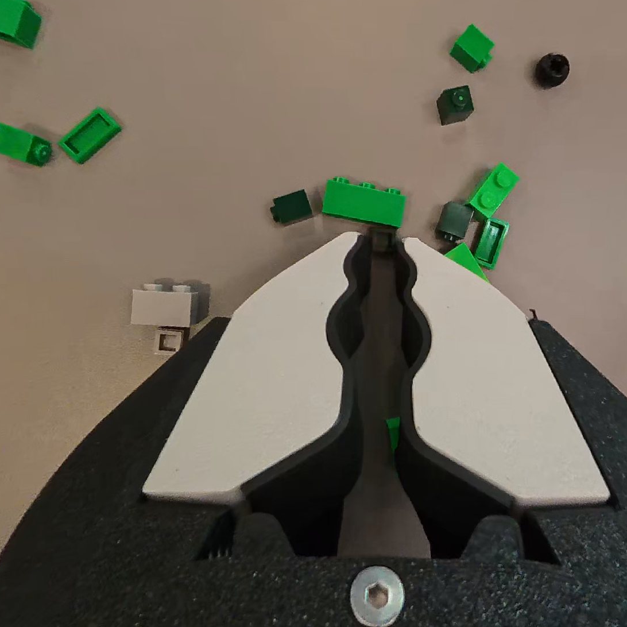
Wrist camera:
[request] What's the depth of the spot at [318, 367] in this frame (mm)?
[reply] Its depth is about 84 mm.
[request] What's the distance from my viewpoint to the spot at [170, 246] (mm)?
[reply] Maybe 146 mm.
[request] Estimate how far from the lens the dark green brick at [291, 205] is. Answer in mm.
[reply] 135 mm from the camera.
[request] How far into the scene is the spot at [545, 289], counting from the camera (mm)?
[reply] Estimated at 142 mm.
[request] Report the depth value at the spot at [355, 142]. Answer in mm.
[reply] 140 mm, roughly.
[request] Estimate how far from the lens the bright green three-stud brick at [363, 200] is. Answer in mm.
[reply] Roughly 134 mm from the viewpoint.
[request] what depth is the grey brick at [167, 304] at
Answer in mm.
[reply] Depth: 140 mm.
